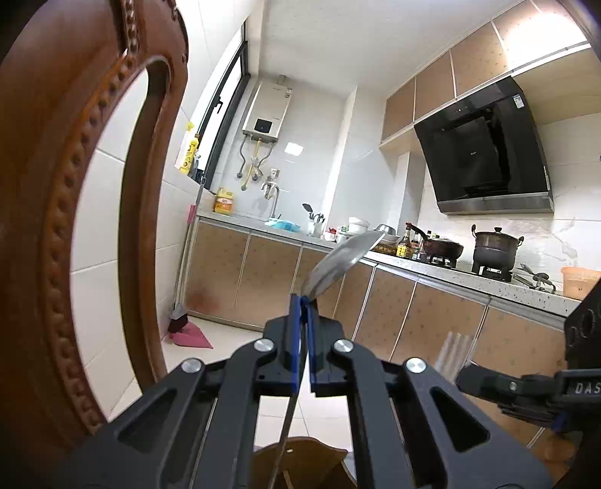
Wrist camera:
From where the picture was taken, the point at 406,117 is about 148.6 centimetres away.
The additional distance from the camera to the point at 328,235, beyond the point at 284,399, is 82.9 centimetres.
In terms of distance to the camera, between the point at 106,216 and the point at 195,307 the larger belongs to the point at 195,307.
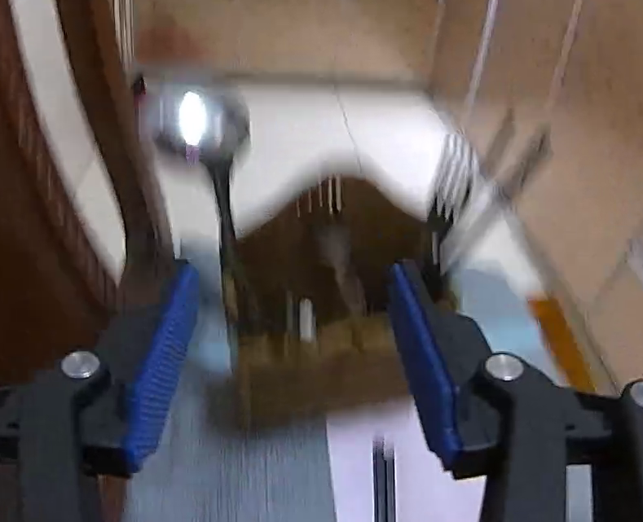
From where the picture was taken, the point at 482,452 is about 7.2 centimetres away.
The additional distance from the camera to the point at 43,35, beyond the point at 97,252, is 56.8 centimetres.
In terms of distance to the camera, between the point at 628,192 and the point at 314,69 the larger belongs to the point at 314,69.
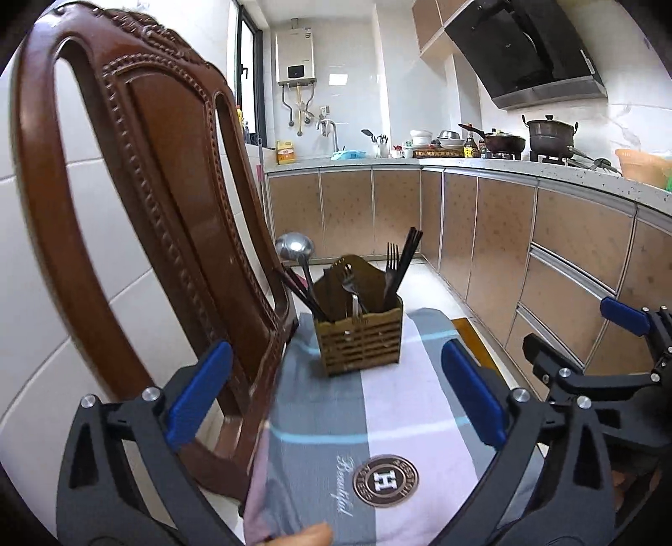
From where the picture was taken, the point at 529,234 is about 71.2 centimetres away.
The additional distance from the camera to the point at 335,175, beyond the point at 543,174, is 120.6 centimetres.
In terms of distance to the camera, between the point at 417,273 and the point at 527,376 the larger belongs to the point at 417,273.
